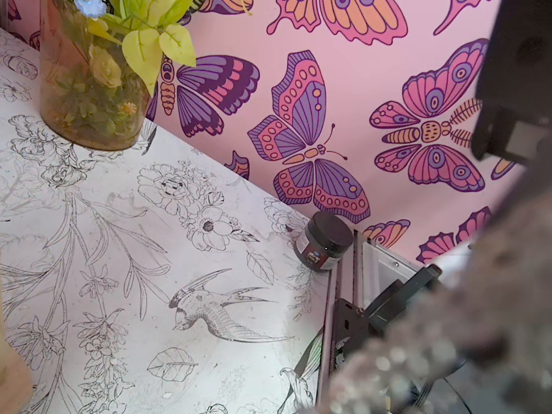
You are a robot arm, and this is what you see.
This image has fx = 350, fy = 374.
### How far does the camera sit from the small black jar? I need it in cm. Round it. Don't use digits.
forty-nine centimetres

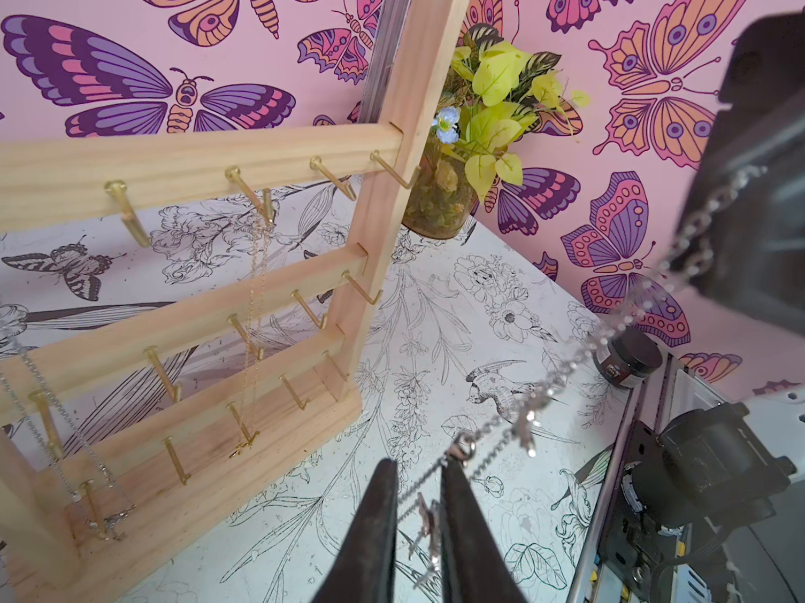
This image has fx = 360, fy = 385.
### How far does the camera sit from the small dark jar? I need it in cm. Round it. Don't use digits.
fifty-one centimetres

